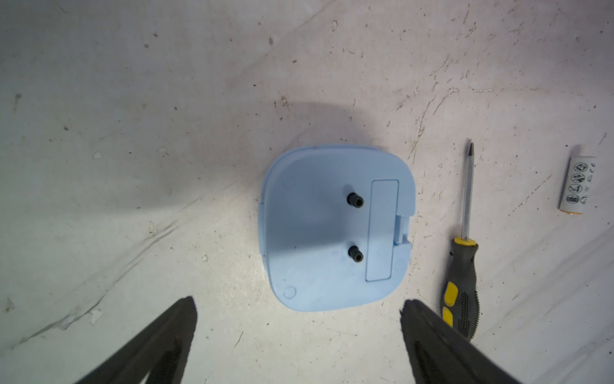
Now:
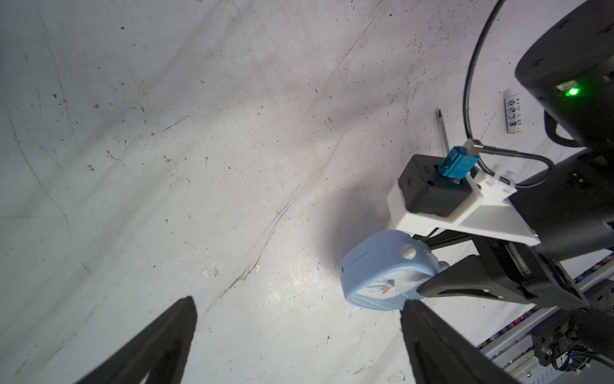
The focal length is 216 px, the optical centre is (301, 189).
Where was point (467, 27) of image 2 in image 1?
[553, 25]
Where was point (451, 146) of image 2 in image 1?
[472, 208]
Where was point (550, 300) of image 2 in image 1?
moved
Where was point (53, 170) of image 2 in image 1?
out of view
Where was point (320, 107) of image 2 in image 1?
[272, 72]
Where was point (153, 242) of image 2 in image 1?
out of view
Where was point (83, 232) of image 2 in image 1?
out of view
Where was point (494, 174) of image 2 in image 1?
moved
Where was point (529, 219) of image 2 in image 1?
moved
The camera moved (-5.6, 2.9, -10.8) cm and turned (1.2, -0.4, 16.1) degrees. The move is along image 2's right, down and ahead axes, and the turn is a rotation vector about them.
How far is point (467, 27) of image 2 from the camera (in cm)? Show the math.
Same point in image 1: (553, 25)
Lens distortion: small, but non-square pixels can throw off triangulation
Depth by eye ~ 27.7 cm
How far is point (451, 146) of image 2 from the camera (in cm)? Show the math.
Same point in image 1: (472, 208)
Lens distortion: small
Corrected for the turn = (472, 208) rotated by (-1.2, 0.4, -16.1) degrees = (474, 164)
Parallax in x = 474 - 451 = 23 px
Pixels from centre = 474 - 301 = 173 px
Depth = (focal length * move right - pixels from centre * move ahead) / parallax = (216 * (-5.6) - 173 * (-10.8)) / 23 = (-1209.6 - (-1868.4)) / 23 = 658.8 / 23 = 28.6 cm
